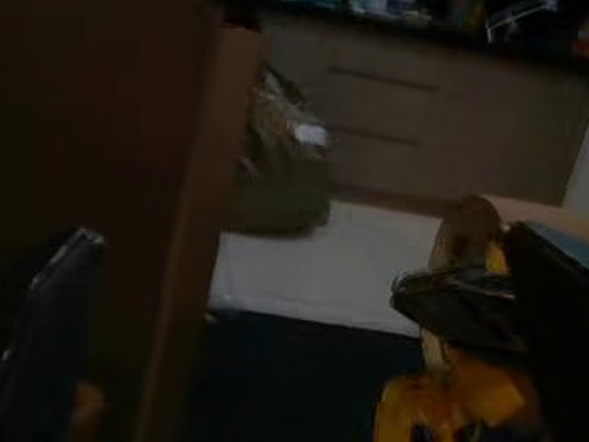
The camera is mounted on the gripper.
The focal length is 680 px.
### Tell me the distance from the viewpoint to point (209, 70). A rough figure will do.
733 mm

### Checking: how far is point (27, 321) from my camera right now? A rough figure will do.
80 mm

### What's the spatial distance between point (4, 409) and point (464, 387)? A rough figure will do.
142 mm

